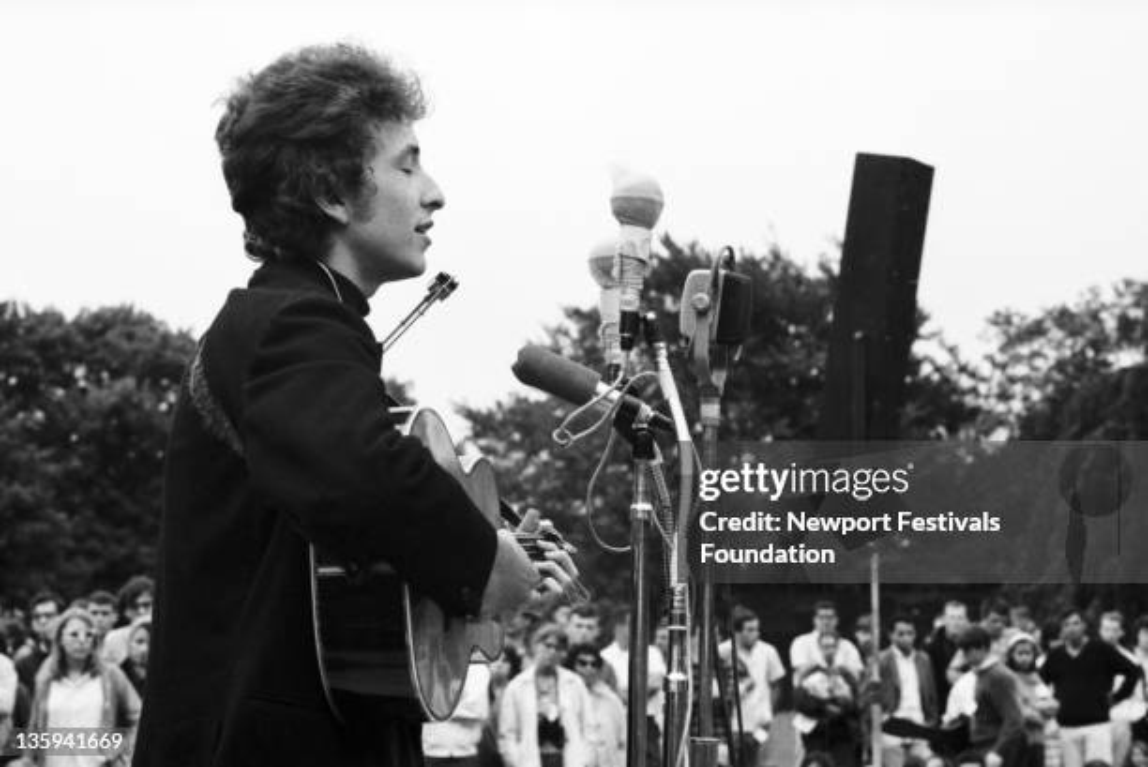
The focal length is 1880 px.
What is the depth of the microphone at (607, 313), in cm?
490.2
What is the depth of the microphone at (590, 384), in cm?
451.6
